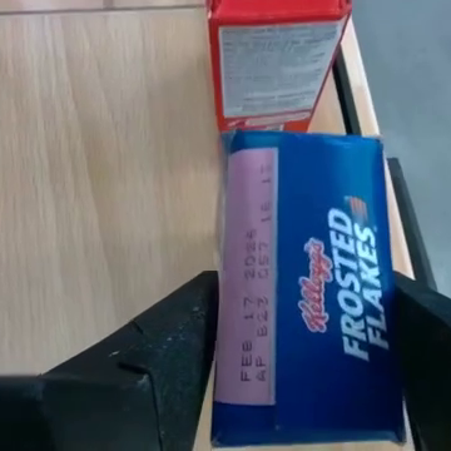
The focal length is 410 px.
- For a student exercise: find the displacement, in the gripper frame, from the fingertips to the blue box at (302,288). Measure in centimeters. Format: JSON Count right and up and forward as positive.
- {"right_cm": -0.4, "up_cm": 1.3, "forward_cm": -2.0}
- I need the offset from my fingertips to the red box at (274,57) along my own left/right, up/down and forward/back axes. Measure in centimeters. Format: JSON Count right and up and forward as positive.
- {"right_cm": -0.9, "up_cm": 6.0, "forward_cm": 4.0}
